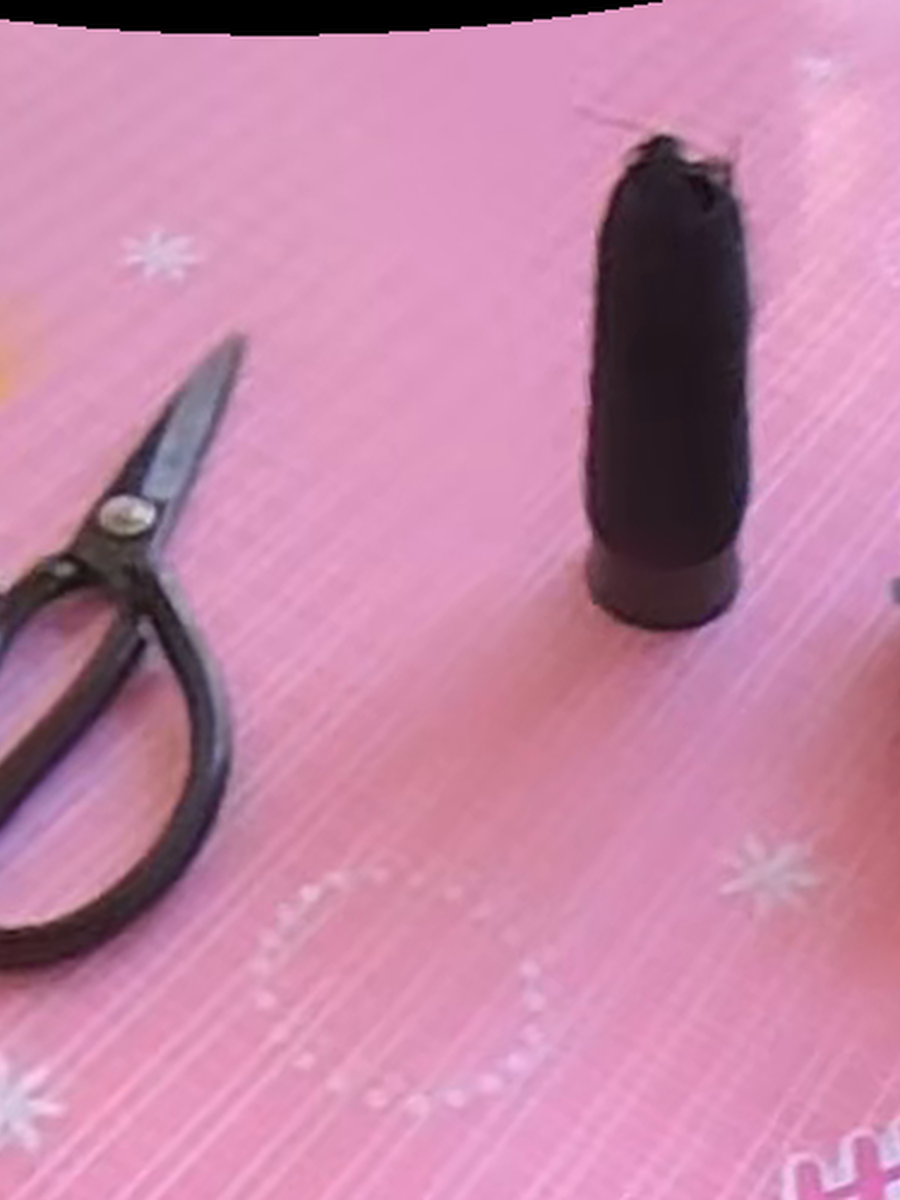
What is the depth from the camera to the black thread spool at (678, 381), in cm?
40.4
